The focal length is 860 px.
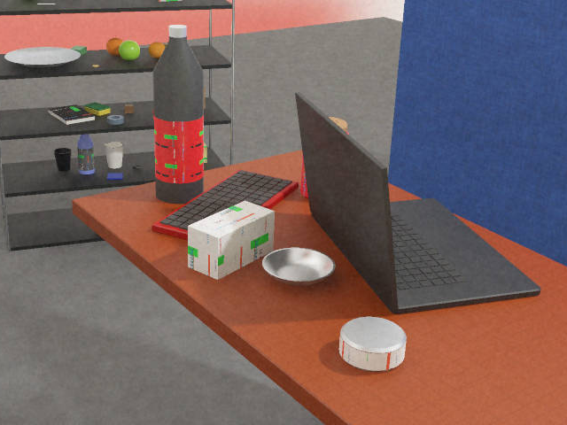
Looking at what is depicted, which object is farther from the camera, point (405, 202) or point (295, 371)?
point (405, 202)

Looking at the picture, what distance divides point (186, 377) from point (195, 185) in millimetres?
1106

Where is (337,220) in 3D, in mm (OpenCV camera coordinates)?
(85, 12, 1369)

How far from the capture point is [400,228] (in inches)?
57.24

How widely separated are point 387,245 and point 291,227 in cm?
33.4

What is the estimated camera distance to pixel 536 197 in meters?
1.705

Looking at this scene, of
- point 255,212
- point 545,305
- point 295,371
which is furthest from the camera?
point 255,212

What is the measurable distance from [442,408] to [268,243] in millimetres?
449

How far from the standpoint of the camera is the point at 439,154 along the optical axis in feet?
6.216

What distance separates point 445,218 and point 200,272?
0.461 m

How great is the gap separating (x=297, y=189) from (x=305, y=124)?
245 millimetres

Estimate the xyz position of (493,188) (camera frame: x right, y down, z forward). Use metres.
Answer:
(0.438, -0.051, 1.789)

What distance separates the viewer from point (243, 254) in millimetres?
1323

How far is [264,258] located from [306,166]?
0.223 meters

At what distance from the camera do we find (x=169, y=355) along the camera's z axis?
261.1 cm

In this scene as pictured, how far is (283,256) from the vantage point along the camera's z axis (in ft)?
4.400

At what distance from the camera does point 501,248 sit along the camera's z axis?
1429mm

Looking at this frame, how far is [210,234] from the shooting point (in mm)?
1271

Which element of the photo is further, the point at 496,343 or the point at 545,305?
the point at 545,305

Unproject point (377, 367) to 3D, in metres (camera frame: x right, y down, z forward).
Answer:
(0.118, 0.194, 1.077)

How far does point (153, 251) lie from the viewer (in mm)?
1372

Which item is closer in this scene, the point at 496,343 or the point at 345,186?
the point at 496,343

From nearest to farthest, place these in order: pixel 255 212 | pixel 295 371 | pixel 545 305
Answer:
pixel 295 371 < pixel 545 305 < pixel 255 212
